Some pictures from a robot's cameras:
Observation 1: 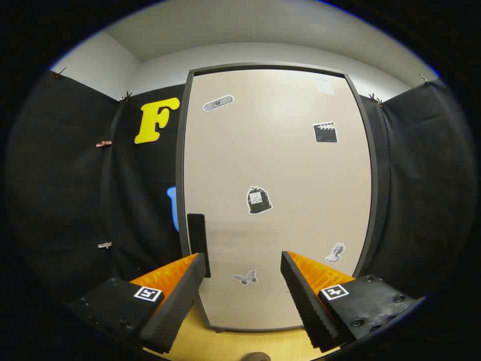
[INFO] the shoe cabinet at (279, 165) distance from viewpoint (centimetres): 26.0
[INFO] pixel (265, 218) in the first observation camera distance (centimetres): 26.1
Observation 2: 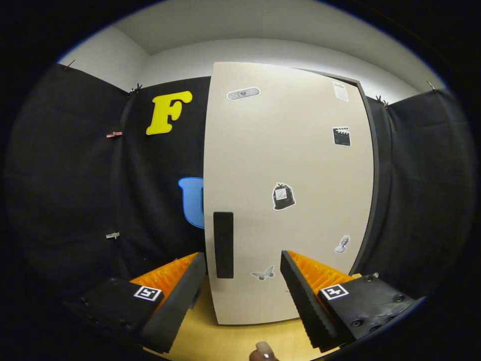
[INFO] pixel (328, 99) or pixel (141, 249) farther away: pixel (141, 249)
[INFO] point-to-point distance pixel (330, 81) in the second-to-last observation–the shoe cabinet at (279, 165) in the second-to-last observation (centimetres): 24.8
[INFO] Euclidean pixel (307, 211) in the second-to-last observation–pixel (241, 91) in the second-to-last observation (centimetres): 28.1
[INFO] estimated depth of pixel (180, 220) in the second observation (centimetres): 79.1
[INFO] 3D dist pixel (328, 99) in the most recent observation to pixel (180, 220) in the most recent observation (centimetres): 83.6
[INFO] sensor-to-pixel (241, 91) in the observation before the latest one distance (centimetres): 27.8
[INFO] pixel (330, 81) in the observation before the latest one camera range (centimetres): 24.5
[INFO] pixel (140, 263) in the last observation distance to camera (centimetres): 77.0
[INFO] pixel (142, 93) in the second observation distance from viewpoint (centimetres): 80.9
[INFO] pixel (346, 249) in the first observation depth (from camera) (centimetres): 23.4
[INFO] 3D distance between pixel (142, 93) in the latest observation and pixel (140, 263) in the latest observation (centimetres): 127.0
